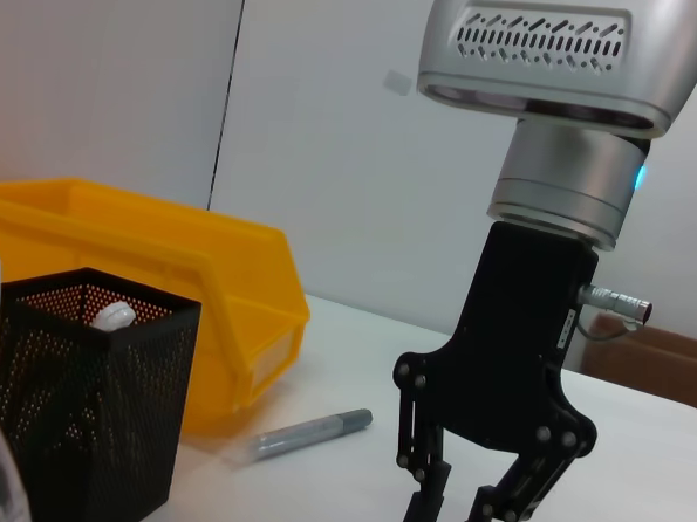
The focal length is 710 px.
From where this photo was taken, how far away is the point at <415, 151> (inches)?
31.8 in
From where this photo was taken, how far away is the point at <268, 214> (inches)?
34.2 in
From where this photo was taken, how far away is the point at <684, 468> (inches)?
22.6 in
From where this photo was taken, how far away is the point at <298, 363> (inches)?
24.3 in
